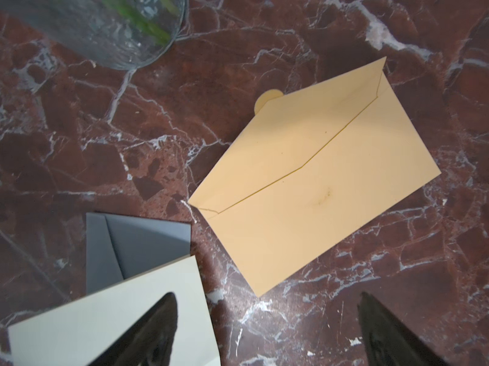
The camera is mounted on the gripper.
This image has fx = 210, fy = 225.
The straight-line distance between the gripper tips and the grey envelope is 19.3 cm.
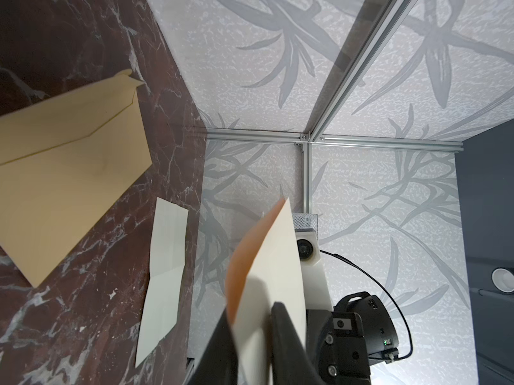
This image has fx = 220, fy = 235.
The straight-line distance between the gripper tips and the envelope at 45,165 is 20.9 cm.
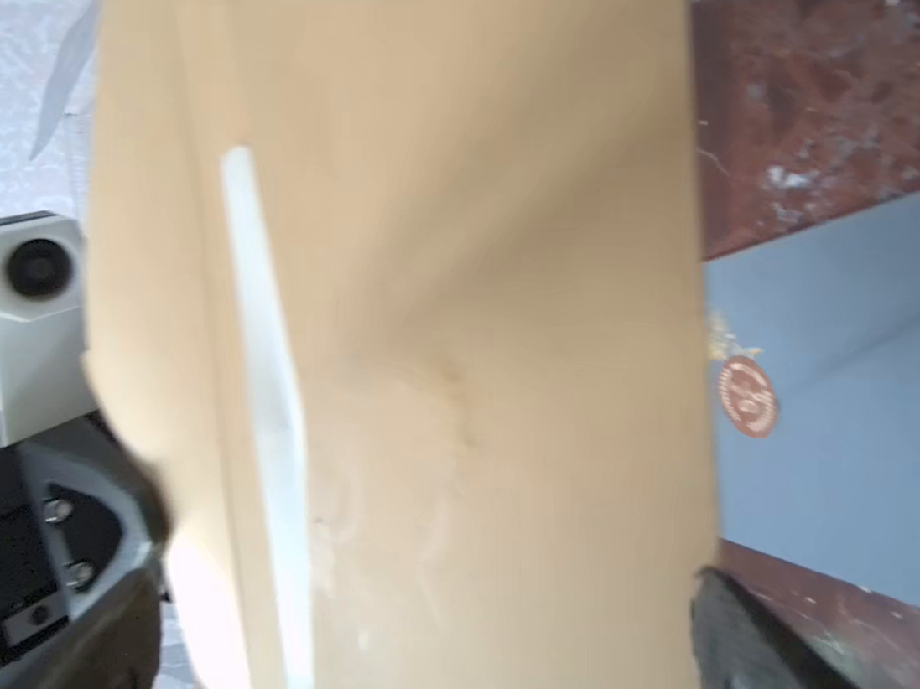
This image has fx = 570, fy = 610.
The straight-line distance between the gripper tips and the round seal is 18.3 cm.
